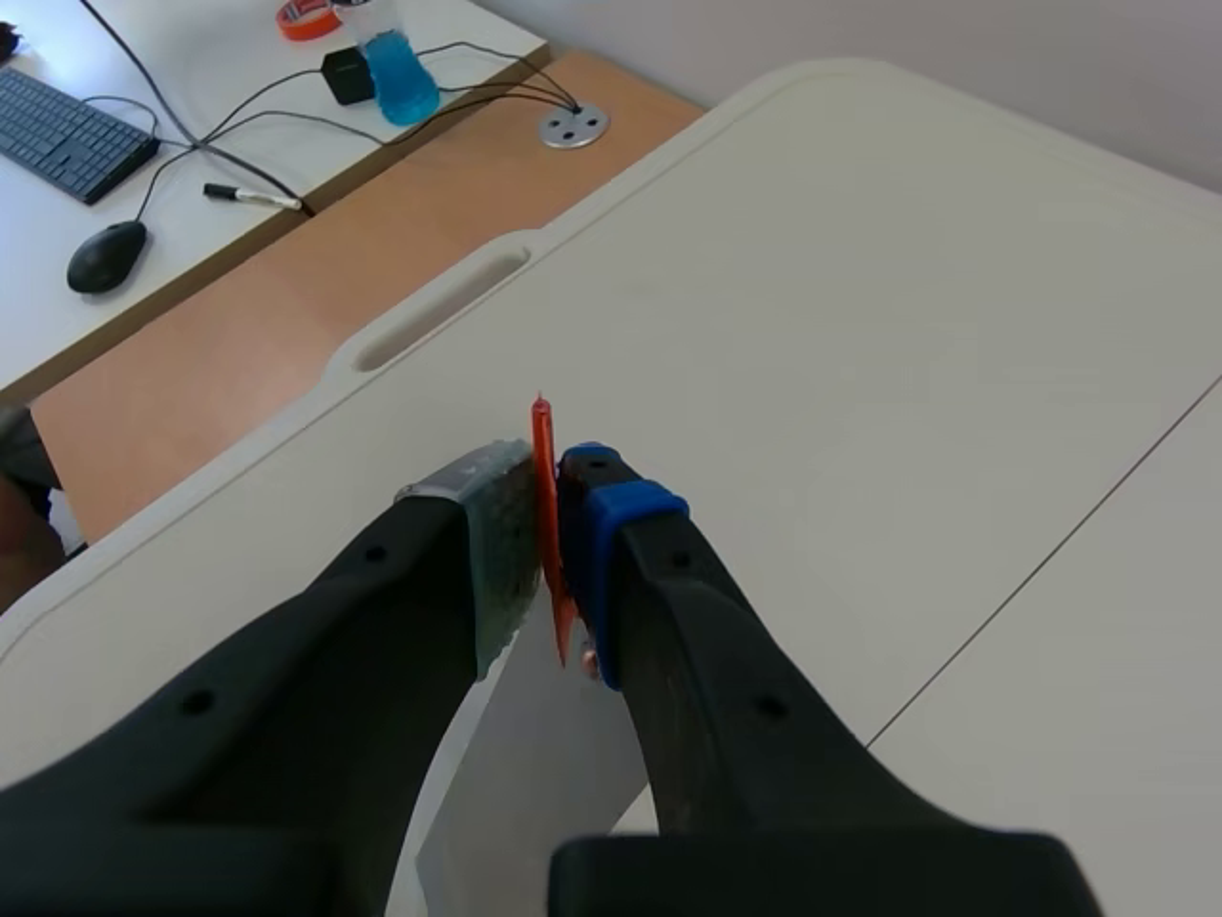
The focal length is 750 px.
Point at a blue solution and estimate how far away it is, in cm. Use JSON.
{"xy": [405, 86], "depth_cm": 81.5}
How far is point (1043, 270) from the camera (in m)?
0.316
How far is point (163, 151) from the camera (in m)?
0.887
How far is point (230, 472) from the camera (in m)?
0.331
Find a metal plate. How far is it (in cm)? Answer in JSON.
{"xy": [566, 132], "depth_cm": 78.3}
